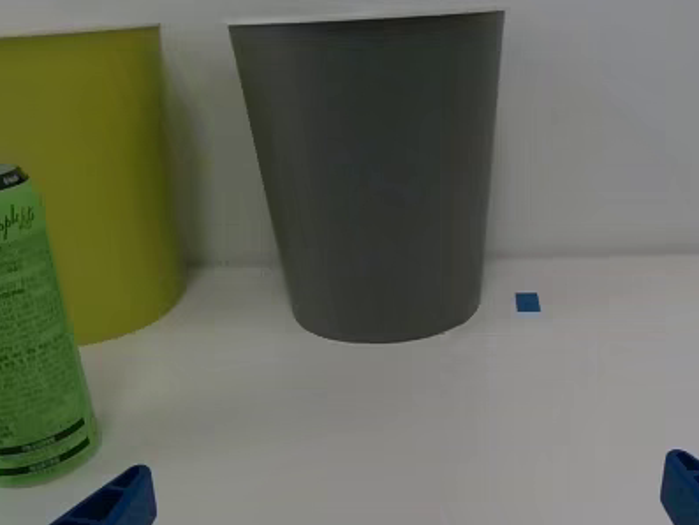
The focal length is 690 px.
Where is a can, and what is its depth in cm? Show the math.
Location: (41, 407)
Edges: (44, 212), (44, 480)
Size in pixels = 480 − 212 = 268 px
Actual size ≈ 14.5 cm
Depth = focal length × actual size / size in pixels = 690 × 14.5 / 268 = 37.3 cm
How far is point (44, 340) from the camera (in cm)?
35.6
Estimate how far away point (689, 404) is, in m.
0.42
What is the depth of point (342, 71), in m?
0.43
